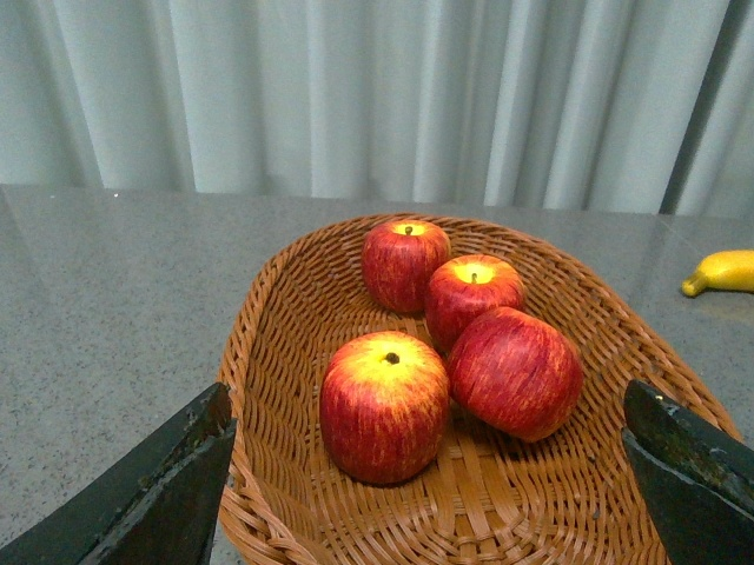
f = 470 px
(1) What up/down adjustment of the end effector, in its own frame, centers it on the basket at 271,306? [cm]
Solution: Down 9.2 centimetres.
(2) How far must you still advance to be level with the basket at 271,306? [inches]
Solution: 6.9 inches.
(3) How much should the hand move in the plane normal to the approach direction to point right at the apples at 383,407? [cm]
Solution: Left 0.7 centimetres and down 8.9 centimetres.
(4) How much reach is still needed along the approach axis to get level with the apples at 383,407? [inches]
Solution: 3.2 inches.
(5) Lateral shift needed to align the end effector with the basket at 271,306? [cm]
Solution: Left 7.7 centimetres.
